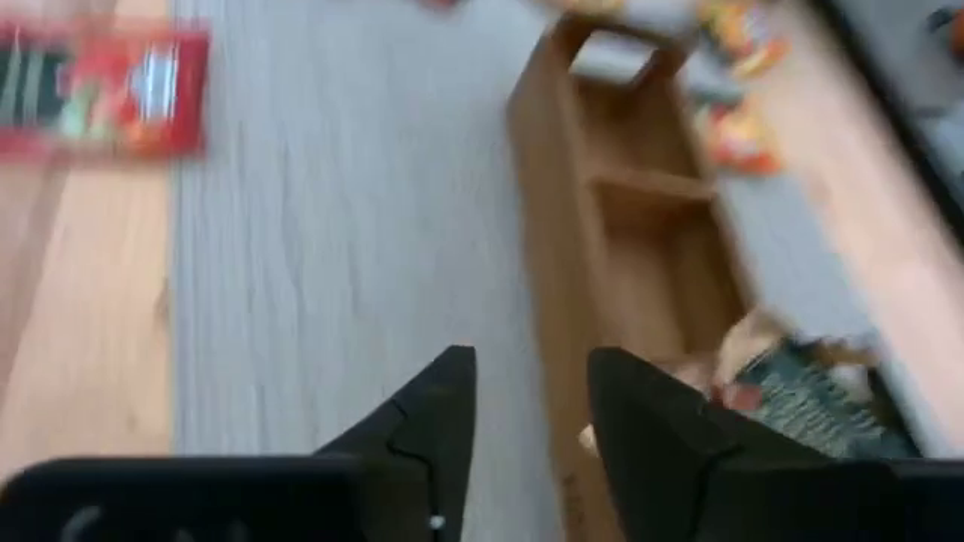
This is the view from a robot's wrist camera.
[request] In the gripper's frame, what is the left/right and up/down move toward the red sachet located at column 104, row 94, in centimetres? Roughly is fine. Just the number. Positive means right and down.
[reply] [-16, -5]
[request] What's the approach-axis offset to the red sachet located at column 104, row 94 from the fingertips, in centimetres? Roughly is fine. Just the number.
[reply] 10
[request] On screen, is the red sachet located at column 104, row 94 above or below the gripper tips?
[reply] above
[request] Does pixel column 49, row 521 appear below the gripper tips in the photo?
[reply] yes
